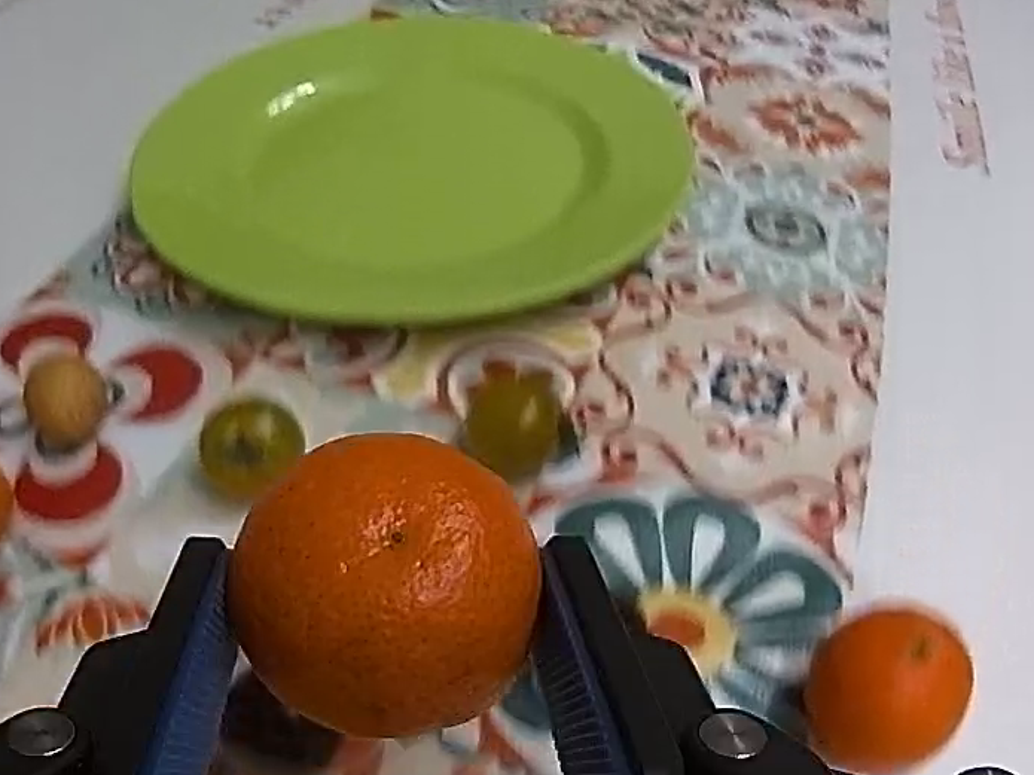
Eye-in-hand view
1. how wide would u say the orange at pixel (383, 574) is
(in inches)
About 1.5 in.
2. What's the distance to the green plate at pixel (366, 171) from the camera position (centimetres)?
About 36.0 cm.
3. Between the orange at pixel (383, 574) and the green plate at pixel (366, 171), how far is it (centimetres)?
About 26.9 cm.
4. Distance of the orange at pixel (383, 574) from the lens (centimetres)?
About 10.6 cm.
